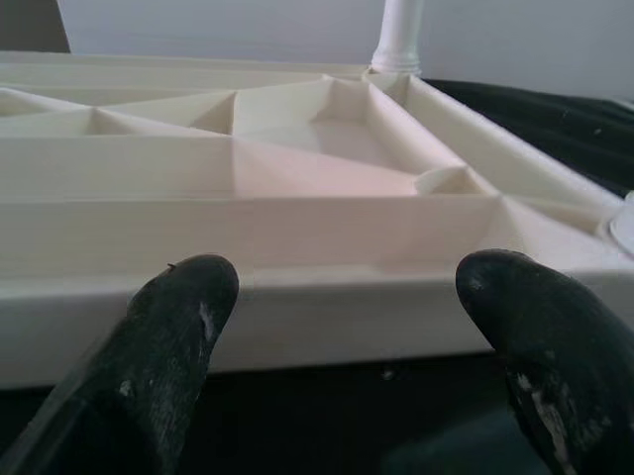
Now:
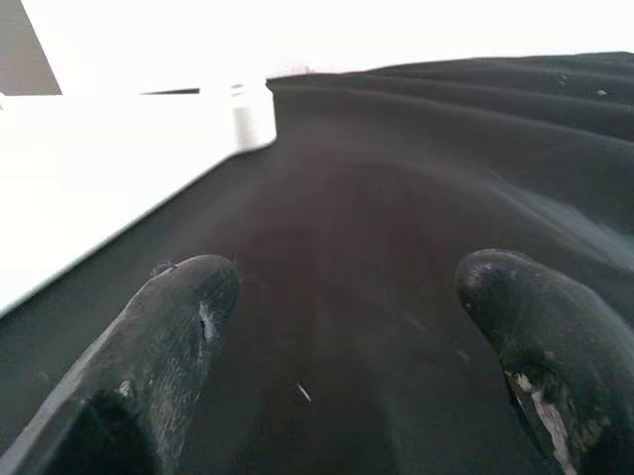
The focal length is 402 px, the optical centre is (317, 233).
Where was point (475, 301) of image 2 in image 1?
on the gripper
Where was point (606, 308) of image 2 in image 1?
on the gripper
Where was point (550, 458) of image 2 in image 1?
on the gripper
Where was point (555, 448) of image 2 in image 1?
on the gripper
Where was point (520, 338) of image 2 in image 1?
on the gripper
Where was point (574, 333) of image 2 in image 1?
on the gripper
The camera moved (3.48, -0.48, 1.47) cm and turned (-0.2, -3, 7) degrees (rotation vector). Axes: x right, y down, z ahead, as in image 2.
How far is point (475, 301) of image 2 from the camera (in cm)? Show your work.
Match in image 1: it moves with the camera, so can't triangulate
Estimated depth: about 9.1 cm
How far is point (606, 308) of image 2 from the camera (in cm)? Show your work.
Match in image 1: it moves with the camera, so can't triangulate
Estimated depth: about 6.8 cm
